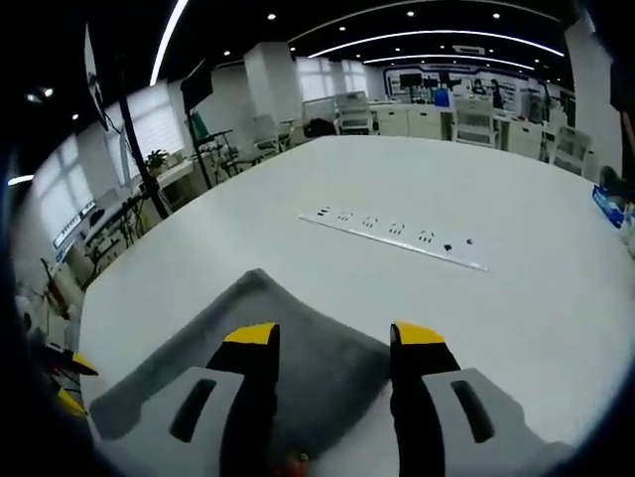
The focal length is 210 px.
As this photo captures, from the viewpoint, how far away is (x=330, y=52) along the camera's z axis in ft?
14.25

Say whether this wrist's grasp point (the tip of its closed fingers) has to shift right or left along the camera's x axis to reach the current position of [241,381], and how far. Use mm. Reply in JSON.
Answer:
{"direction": "left", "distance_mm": 41}

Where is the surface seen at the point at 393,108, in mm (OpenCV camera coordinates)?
(775, -1467, 2121)

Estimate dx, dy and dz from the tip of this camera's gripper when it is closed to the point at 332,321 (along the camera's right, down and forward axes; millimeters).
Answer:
(-7, 27, 53)

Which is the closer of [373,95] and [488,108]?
[488,108]

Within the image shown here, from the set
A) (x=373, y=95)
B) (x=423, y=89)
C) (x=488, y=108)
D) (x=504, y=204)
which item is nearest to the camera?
(x=504, y=204)

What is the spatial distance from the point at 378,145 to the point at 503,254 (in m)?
0.57

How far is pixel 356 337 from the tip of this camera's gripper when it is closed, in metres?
0.05

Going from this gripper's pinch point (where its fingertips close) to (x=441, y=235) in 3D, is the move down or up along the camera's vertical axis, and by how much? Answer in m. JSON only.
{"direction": "up", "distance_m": 0.051}

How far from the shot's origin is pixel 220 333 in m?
0.18

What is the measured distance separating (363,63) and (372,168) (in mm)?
7434

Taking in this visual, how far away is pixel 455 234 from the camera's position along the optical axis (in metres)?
0.24

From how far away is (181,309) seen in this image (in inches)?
8.44

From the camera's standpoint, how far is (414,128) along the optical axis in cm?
208.4

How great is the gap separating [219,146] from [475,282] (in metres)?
2.34

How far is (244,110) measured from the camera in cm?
398.6

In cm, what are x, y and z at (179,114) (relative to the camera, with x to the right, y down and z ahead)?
(-316.1, -246.9, 308.1)

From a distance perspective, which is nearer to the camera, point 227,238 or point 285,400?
point 285,400

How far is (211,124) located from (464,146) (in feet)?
15.36

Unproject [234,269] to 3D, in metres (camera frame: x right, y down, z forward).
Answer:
(-0.129, 0.052, 0.266)

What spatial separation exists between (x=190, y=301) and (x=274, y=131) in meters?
3.34

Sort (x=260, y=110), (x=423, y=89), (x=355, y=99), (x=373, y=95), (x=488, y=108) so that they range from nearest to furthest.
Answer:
(x=488, y=108), (x=355, y=99), (x=260, y=110), (x=423, y=89), (x=373, y=95)

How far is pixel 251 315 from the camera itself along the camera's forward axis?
0.20m

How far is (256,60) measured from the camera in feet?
10.06

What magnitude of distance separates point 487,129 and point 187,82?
2961 mm

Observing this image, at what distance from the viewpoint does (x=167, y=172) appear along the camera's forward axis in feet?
6.14

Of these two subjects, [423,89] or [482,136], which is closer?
[482,136]
